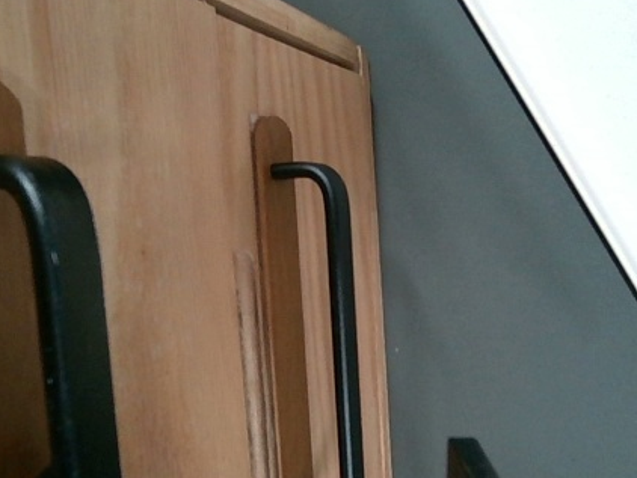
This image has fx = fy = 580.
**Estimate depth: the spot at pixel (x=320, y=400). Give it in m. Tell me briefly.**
The depth is 0.296 metres.

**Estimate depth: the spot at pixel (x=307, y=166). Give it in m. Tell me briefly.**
The depth is 0.258 metres.

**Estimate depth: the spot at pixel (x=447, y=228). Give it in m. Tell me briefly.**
The depth is 0.364 metres.

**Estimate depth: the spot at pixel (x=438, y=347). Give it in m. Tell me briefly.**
The depth is 0.373 metres.

